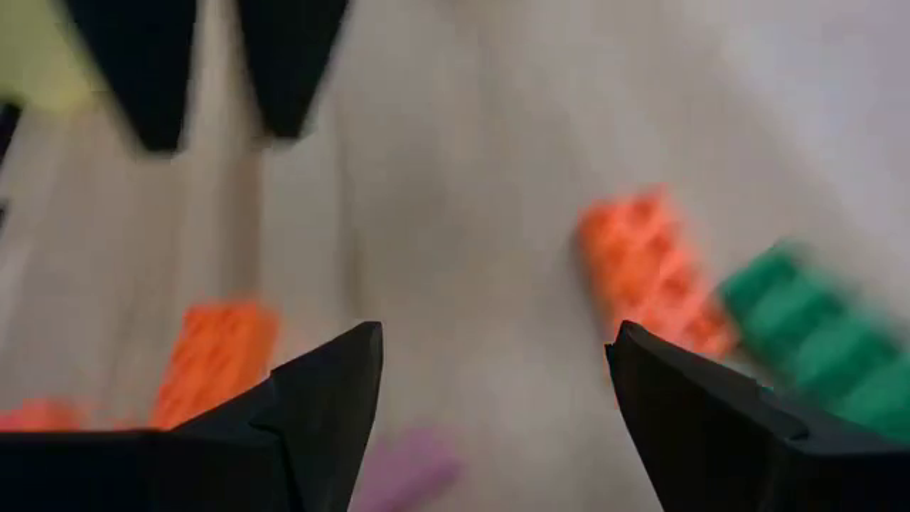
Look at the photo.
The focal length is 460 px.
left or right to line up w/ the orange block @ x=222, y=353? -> The answer is left.
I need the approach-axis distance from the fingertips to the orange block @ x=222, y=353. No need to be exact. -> Estimated 6 centimetres.
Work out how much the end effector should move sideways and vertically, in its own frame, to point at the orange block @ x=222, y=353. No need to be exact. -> You'd move 10 centimetres to the left and 4 centimetres down.
